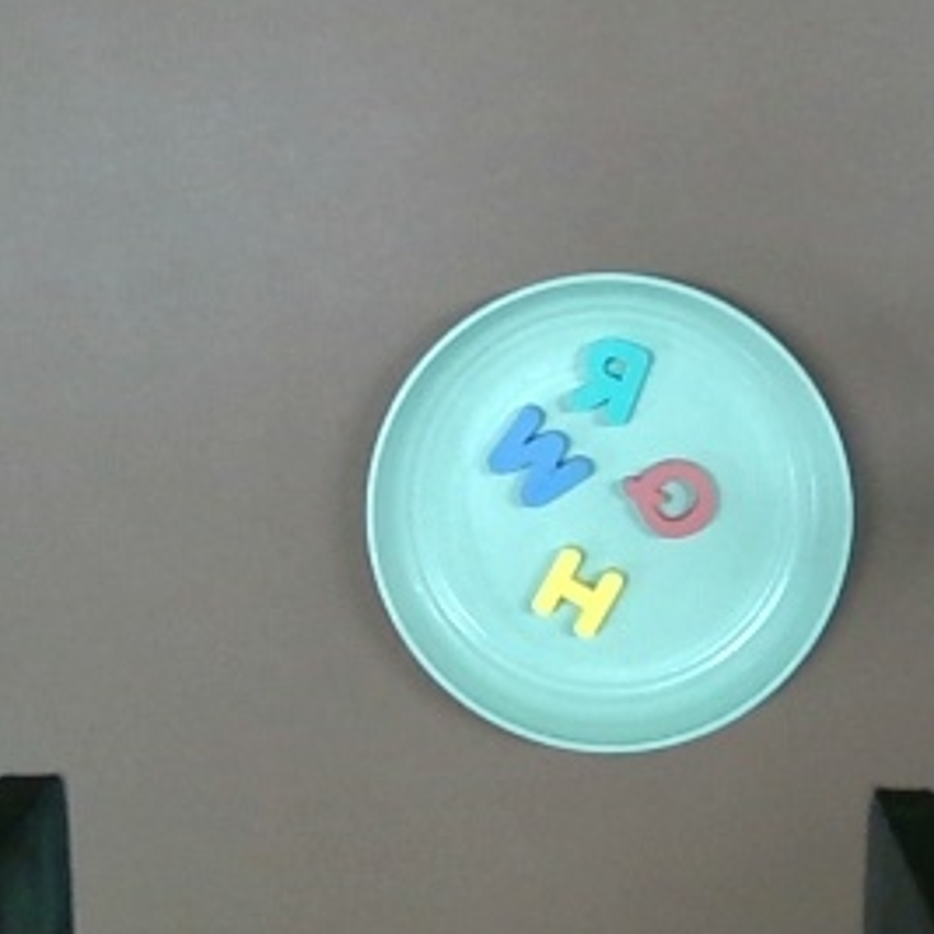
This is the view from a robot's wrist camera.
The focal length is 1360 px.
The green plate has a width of 20 centimetres.
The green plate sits 58 centimetres from the camera.
